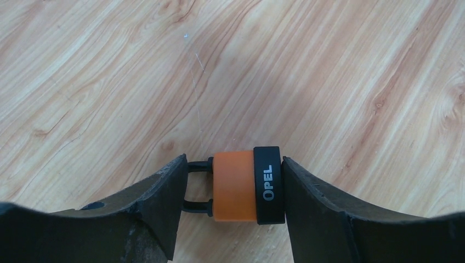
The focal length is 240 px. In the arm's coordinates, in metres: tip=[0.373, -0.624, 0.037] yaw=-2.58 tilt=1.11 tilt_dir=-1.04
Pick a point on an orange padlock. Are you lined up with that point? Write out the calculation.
Orange padlock: at (234, 189)
Where the gripper would land, going straight down: (234, 161)
Offset right in the image ≈ 0.000 m
Offset up in the image ≈ -0.017 m
Image right, in the arm's axes = (cos(yaw), sin(yaw)) = (cos(-2.58), sin(-2.58)) = (-0.846, -0.533)
Image up, in the arm's axes = (-sin(yaw), cos(yaw)) = (0.533, -0.846)
Move = offset right · image right + offset up · image up = 0.000 · (-0.846, -0.533) + (-0.017) · (0.533, -0.846) = (-0.009, 0.014) m
Target = tip + move = (0.373, -0.624) + (-0.009, 0.014) = (0.364, -0.610) m
Distance to move = √((-0.009)² + 0.014²) = 0.017 m
Lined up (within 0.02 m)? 0.017 < 0.02, so yes
